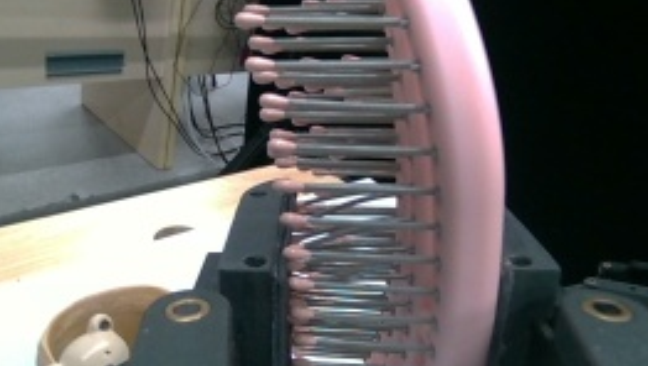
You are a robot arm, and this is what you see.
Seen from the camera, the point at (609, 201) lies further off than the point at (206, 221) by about 0.61 m.
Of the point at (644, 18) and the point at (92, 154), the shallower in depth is the point at (644, 18).
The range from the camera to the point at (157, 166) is 1.78 m.
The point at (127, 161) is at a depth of 1.76 m.
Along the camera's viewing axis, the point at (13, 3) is 1.24 m out.
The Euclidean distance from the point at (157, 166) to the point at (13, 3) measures 0.67 m.
